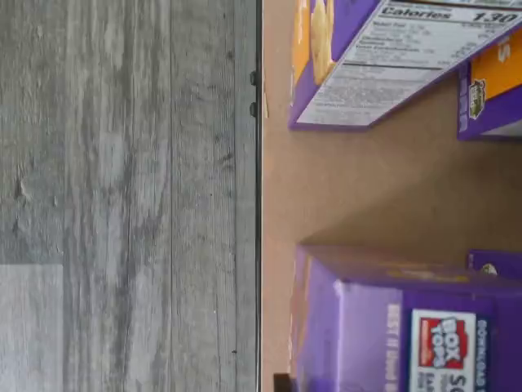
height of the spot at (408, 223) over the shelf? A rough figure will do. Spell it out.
Zero centimetres
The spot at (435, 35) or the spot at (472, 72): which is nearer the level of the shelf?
The spot at (472, 72)
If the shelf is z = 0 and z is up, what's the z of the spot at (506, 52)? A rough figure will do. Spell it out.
Five centimetres
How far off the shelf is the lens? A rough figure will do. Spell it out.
Thirty centimetres
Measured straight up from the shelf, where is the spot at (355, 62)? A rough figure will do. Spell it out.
Thirteen centimetres
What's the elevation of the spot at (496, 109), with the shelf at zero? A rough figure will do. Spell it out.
Four centimetres
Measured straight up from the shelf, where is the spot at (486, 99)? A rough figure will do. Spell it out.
Three centimetres
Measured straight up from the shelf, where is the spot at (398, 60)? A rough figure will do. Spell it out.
Fourteen centimetres
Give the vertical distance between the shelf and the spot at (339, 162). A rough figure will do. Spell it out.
Zero centimetres
